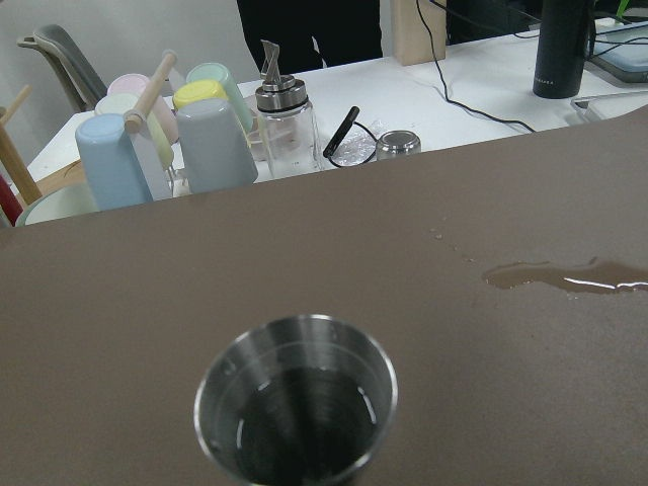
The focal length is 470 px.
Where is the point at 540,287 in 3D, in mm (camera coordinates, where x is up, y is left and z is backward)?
(-25, -131, -286)

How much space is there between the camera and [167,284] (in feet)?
1.113

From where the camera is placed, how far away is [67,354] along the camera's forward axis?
0.295 metres

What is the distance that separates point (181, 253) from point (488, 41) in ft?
3.113

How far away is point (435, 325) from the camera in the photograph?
273mm

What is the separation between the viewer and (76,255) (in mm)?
384

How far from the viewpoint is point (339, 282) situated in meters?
0.314

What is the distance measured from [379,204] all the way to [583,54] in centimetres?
53.8

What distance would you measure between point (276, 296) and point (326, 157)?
39.8 cm

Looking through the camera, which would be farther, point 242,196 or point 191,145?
point 191,145

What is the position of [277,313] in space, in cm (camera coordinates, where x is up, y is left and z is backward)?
(-4.3, 3.0, -29.9)

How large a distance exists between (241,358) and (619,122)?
1.491 feet

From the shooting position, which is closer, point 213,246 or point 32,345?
point 32,345

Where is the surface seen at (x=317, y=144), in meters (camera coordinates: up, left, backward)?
(0.107, 0.008, -0.497)

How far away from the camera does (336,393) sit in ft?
0.448

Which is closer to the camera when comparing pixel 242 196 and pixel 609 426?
pixel 609 426

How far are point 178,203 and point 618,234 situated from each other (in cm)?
35.0

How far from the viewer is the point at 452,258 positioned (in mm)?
318

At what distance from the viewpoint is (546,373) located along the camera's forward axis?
23.8 centimetres

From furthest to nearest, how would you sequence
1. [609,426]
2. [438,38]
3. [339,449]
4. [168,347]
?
[438,38], [168,347], [609,426], [339,449]

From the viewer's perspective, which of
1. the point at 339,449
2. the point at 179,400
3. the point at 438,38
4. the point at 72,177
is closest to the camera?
the point at 339,449

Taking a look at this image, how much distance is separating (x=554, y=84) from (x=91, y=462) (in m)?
0.784

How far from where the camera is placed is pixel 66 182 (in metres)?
0.727
